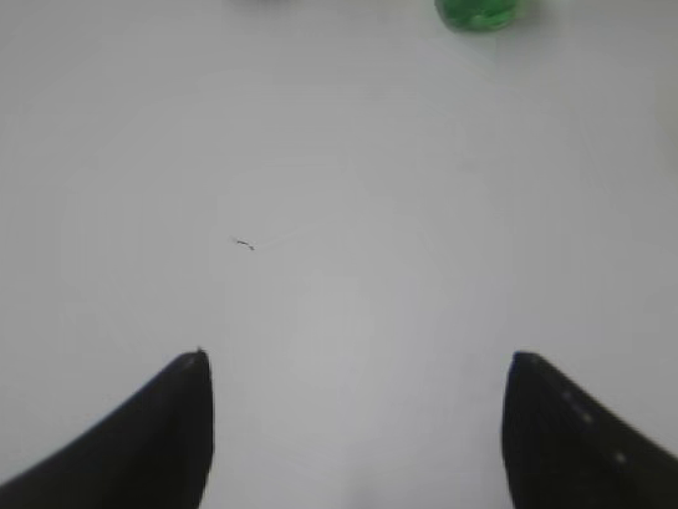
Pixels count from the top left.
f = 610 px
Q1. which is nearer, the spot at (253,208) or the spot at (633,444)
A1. The spot at (633,444).

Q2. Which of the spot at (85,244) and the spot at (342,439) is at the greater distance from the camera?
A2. The spot at (85,244).

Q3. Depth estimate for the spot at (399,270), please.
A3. About 14.2 inches.

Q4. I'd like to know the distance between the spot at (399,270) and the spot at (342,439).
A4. About 4.0 inches.

